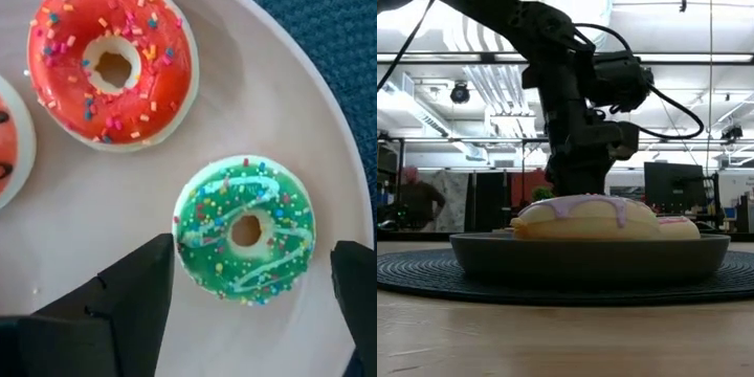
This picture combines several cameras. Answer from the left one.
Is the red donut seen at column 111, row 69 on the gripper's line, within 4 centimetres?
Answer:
No
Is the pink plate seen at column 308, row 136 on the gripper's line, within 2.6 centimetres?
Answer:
No
